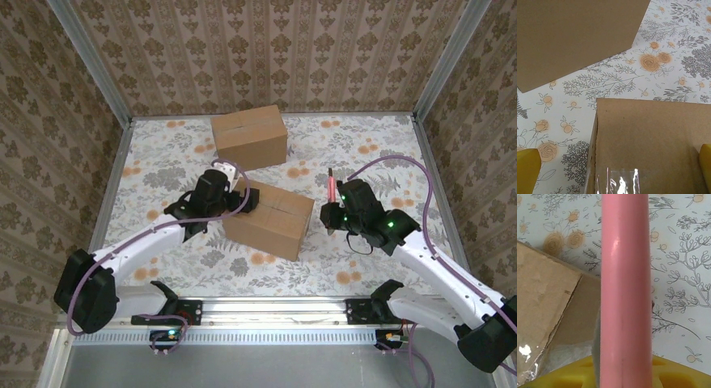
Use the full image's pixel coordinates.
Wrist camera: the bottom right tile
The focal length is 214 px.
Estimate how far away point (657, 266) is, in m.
0.263
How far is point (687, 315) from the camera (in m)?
0.240
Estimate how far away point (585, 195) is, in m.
0.323
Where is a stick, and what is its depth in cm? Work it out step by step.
Location: (626, 271)
Edges: (601, 282), (650, 282)
Size in pixels = 650 - 601 = 49 px
Real size: about 1.2 cm
Distance from the camera = focal length * real size / size in pixels = 214 * 1.2 / 49 = 5.2 cm
